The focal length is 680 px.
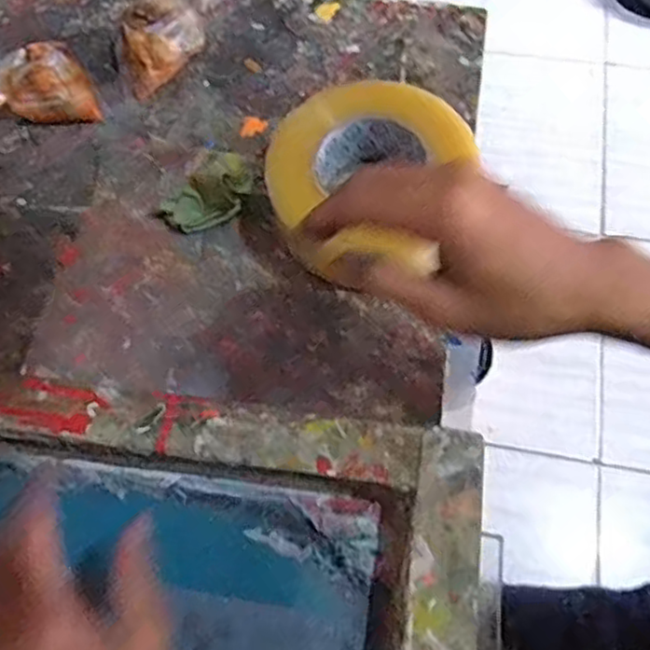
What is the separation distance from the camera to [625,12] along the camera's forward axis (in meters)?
1.328

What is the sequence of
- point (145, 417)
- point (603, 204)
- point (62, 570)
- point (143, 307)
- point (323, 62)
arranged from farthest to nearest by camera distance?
point (603, 204) > point (323, 62) > point (143, 307) > point (145, 417) > point (62, 570)

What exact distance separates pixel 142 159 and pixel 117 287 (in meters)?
0.109

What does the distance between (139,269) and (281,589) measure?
241 mm

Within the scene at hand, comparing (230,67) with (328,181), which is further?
(230,67)

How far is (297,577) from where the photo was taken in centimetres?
42.2

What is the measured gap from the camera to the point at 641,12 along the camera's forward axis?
132.3 cm

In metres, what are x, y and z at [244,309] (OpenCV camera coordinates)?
(-0.057, -0.012, 0.487)

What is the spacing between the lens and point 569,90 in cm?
127.4

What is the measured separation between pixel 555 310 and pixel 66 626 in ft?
0.839

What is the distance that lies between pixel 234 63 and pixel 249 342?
0.249 meters

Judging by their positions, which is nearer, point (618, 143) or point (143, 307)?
point (143, 307)

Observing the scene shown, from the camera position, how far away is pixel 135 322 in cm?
48.9

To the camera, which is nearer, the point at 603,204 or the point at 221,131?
the point at 221,131

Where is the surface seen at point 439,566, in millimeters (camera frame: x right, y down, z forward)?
(62, 128, 382)

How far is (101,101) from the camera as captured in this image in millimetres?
550

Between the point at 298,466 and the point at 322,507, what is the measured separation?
0.145 ft

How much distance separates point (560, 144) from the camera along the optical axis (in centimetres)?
124.3

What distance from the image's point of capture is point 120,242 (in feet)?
1.671

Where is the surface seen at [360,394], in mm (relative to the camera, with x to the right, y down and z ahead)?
(23, 45, 460)

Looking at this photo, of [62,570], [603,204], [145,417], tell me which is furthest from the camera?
[603,204]

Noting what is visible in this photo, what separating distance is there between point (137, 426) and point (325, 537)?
0.132 metres

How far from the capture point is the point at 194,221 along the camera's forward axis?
1.651 feet
